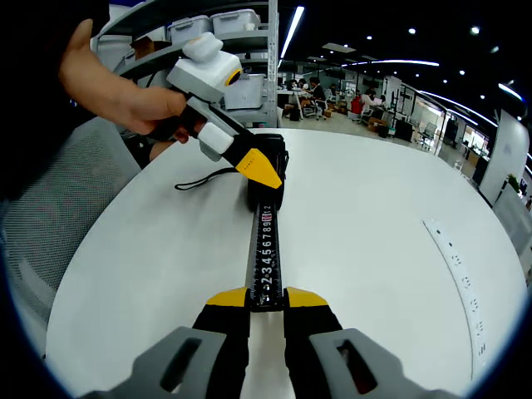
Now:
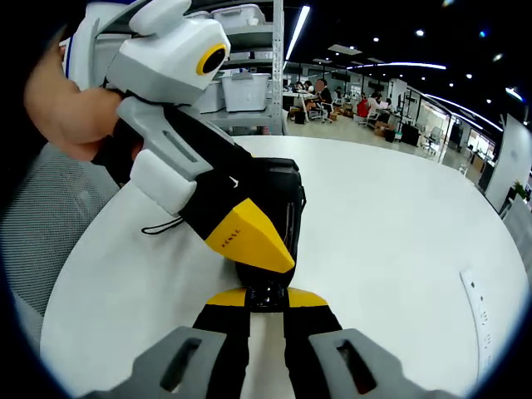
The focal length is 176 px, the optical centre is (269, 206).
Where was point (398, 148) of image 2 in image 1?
[392, 141]
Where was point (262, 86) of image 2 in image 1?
[258, 86]
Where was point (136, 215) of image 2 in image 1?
[163, 183]
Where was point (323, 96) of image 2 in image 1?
[316, 94]
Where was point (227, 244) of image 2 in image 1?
[247, 167]
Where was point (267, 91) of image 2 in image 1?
[262, 89]
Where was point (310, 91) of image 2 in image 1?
[305, 88]
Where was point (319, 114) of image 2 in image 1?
[314, 111]
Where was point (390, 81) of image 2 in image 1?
[384, 78]
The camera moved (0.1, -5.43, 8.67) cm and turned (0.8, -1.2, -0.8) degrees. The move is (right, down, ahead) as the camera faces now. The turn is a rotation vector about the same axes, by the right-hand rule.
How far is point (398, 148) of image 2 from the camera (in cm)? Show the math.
Same point in image 1: (392, 141)
Lens distortion: too large to triangulate
Estimated depth: about 293.0 cm
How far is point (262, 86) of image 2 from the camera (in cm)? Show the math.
Same point in image 1: (258, 86)
Lens distortion: too large to triangulate
Estimated depth: about 89.5 cm
